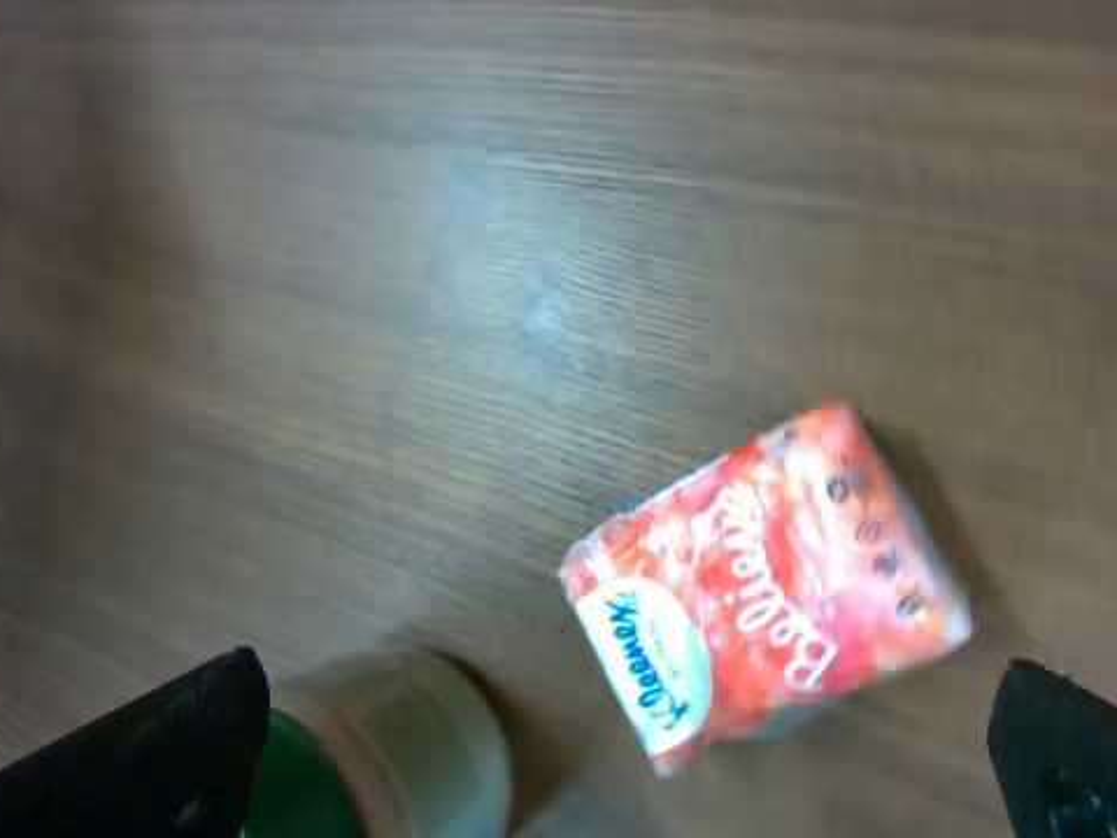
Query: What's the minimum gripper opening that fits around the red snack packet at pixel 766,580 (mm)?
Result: Looks like 73 millimetres.
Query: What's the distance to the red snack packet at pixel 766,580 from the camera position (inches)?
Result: 5.9 inches from the camera.
